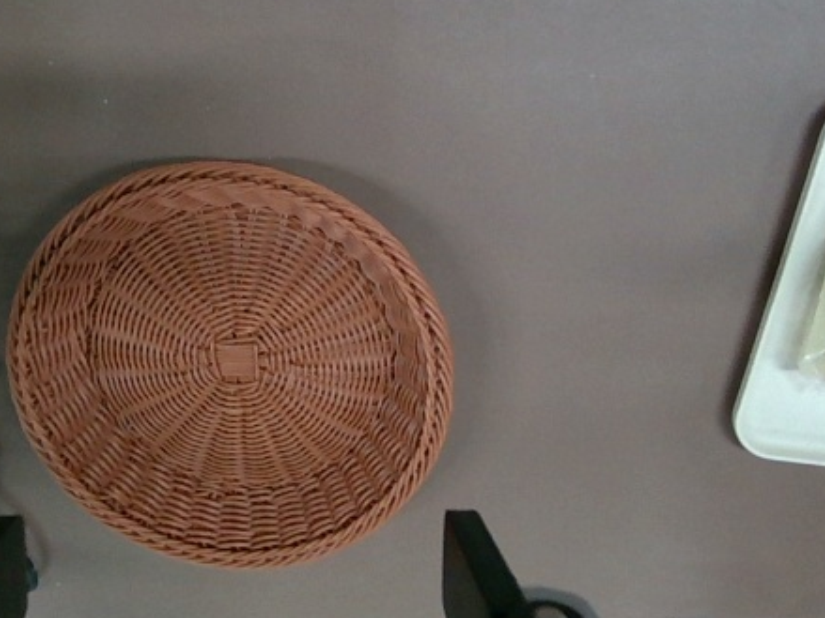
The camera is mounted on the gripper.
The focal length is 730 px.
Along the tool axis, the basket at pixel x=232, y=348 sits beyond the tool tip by 33.7 cm.
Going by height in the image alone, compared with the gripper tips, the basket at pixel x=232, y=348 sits higher.
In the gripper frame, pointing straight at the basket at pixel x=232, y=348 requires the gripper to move down.
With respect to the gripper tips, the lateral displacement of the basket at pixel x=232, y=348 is 6.1 cm to the left.
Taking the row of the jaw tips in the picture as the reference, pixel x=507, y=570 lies below it.
